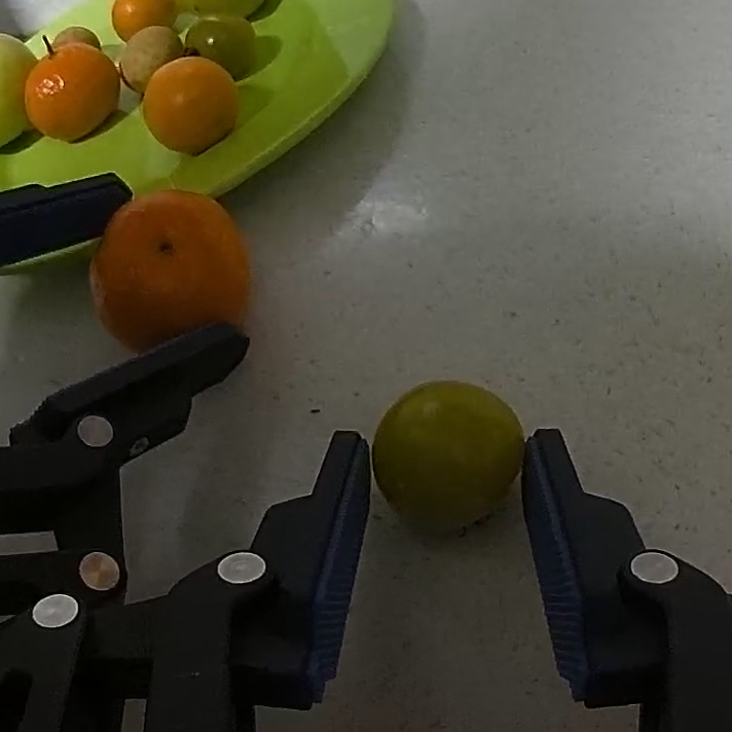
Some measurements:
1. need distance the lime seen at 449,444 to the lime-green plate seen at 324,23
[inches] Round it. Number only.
7
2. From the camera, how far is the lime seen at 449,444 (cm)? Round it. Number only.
11
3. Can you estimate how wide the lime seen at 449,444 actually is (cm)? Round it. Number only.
3
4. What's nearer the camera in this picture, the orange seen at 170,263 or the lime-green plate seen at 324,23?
orange
